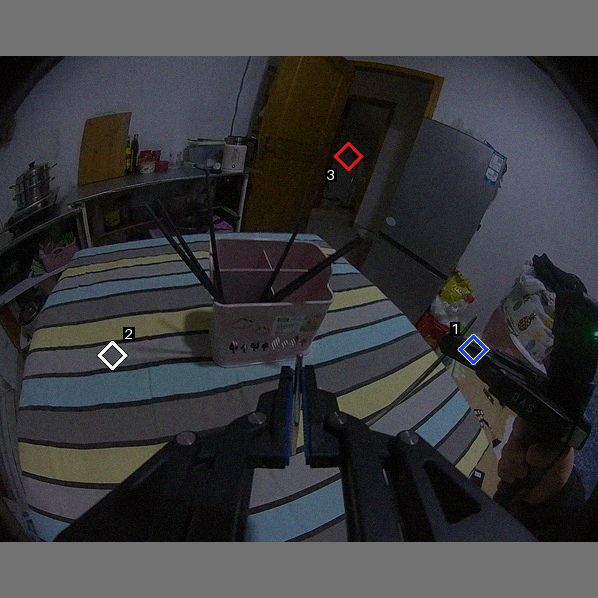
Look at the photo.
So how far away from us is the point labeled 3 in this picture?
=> 3195 millimetres
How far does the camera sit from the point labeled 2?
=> 245 millimetres
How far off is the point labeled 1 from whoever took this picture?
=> 149 millimetres
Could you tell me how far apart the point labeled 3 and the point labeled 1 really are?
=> 4135 millimetres
